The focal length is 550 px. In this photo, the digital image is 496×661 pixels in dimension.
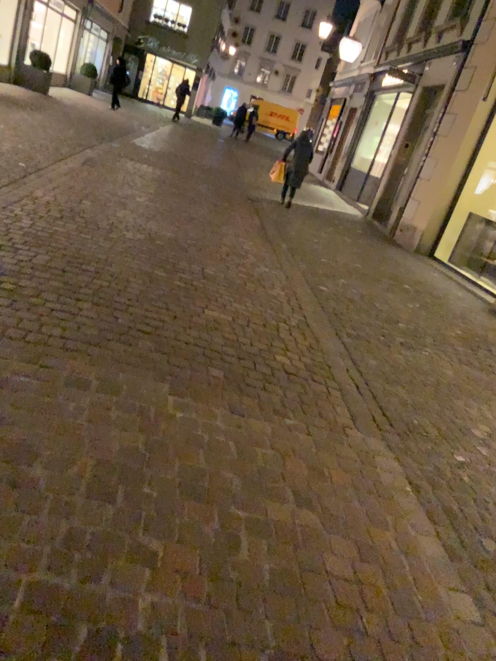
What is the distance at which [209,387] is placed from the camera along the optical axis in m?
2.81

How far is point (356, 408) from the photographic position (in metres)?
3.23

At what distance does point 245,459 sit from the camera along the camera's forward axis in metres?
2.32

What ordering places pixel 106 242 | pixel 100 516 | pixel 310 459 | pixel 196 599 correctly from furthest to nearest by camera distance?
pixel 106 242 → pixel 310 459 → pixel 100 516 → pixel 196 599

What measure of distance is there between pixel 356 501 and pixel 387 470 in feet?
1.32

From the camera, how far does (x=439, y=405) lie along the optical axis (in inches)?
143

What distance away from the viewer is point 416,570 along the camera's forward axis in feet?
6.69

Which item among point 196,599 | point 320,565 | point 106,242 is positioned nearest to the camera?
point 196,599

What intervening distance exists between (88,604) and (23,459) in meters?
0.61

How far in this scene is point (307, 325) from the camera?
14.2ft

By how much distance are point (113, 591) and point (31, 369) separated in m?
1.18

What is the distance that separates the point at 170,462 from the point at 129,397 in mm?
440

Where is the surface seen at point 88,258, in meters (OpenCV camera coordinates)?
(-1.15, -0.47, 3.98)

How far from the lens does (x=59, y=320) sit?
115 inches

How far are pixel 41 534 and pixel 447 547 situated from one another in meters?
1.57

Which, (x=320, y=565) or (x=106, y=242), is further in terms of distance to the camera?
(x=106, y=242)

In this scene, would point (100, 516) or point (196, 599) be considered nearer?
point (196, 599)

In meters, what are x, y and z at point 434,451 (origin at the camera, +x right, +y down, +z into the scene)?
(1.01, 0.70, 3.00)

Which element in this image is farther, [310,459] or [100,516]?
[310,459]

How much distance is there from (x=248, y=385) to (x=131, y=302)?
100 centimetres

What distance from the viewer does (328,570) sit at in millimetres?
1875

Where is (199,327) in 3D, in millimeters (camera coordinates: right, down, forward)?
(-306, 29, 3502)

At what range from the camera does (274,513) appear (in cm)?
205
